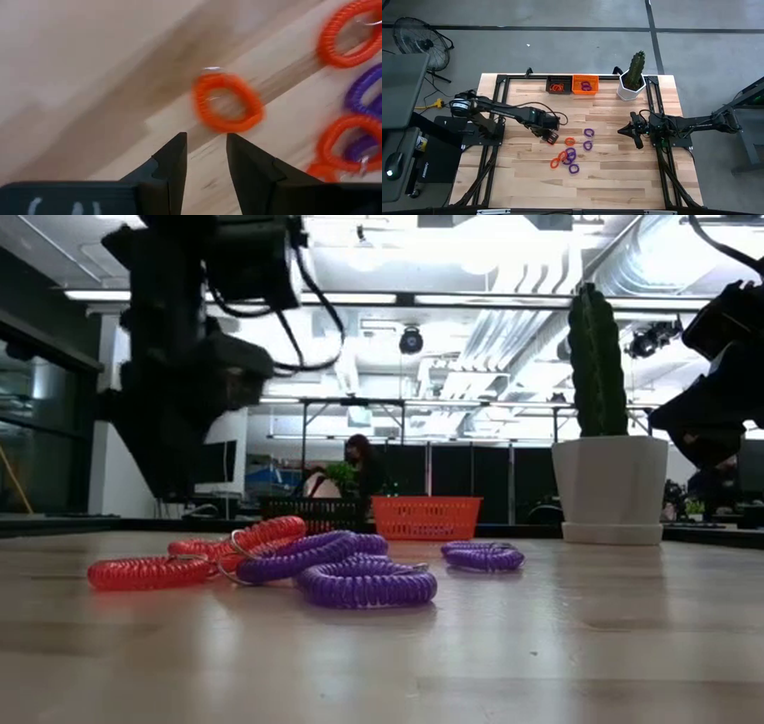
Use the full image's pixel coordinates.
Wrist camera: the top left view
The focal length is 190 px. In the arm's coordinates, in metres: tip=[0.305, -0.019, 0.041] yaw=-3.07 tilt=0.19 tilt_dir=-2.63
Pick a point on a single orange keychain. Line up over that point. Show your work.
Single orange keychain: pixel (228, 102)
Spot straight below the gripper: (198, 122)
Gap right in the image: about 0.022 m
Gap up in the image: about 0.014 m
Image right, in the arm's axes = (cos(yaw), sin(yaw)) = (cos(-3.07), sin(-3.07)) = (-0.997, -0.072)
Image up, in the arm's axes = (-sin(yaw), cos(yaw)) = (0.072, -0.997)
Move = gap right * image right + gap up * image up = 0.022 * (-0.997, -0.072) + 0.014 * (0.072, -0.997) = (-0.021, -0.016) m
Target = tip + move = (0.305, -0.019) + (-0.021, -0.016) = (0.284, -0.035) m
Length of the move = sqrt((-0.021)^2 + (-0.016)^2) = 0.026 m
Lined up before moving (within 0.02 m)? 0.026 >= 0.02, so no
